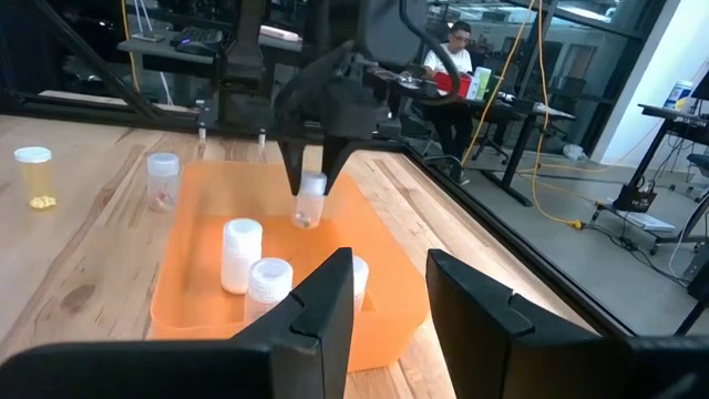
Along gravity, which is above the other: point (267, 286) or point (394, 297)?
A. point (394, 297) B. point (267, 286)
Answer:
B
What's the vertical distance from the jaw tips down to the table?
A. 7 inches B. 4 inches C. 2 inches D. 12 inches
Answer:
A
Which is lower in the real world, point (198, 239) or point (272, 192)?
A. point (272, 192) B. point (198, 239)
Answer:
B
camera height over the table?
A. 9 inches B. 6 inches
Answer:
A
